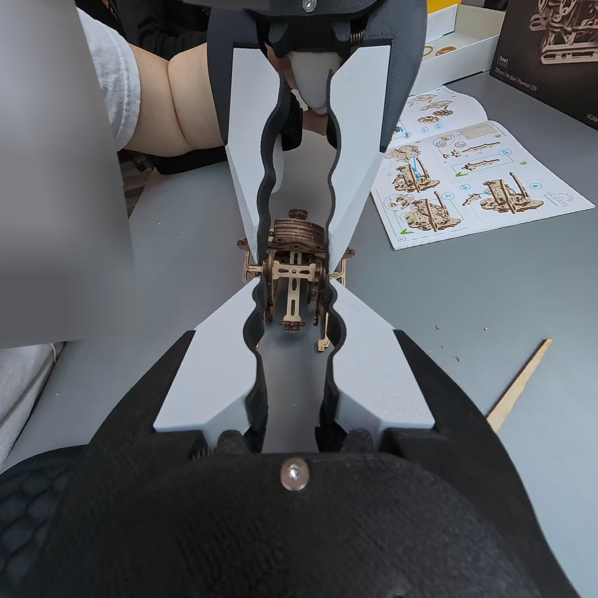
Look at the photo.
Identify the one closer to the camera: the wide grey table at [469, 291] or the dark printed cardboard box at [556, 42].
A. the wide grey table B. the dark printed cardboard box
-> A
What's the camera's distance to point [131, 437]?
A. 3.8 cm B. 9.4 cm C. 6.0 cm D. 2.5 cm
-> C
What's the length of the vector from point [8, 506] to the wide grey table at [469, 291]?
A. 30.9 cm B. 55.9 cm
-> A
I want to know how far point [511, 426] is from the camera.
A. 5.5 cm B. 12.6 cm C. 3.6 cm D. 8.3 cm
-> B
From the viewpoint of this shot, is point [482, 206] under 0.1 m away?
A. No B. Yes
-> A
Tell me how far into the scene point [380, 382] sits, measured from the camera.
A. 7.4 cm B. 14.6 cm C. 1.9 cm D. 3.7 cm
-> A
